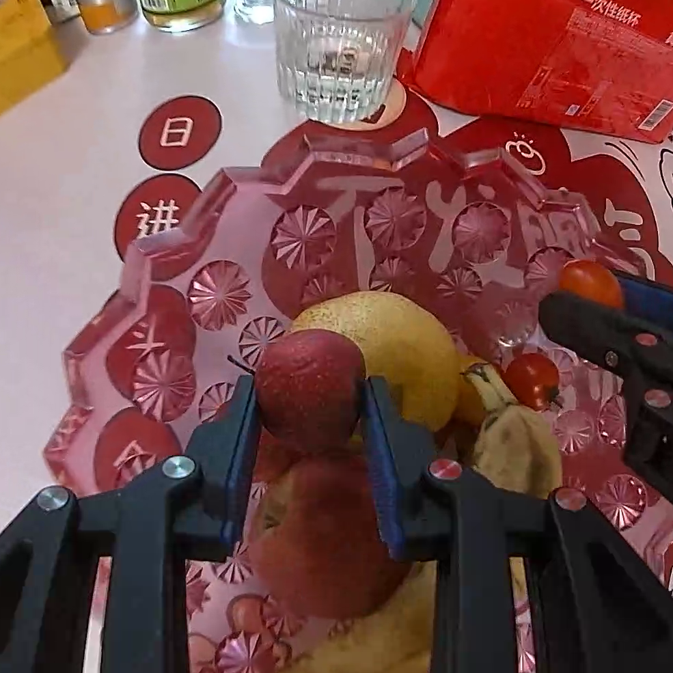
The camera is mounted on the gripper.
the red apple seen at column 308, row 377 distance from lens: 10.6 cm
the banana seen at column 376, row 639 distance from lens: 9.5 cm
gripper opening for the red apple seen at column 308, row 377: 2.8 cm
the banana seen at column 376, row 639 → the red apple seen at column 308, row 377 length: 9.1 cm
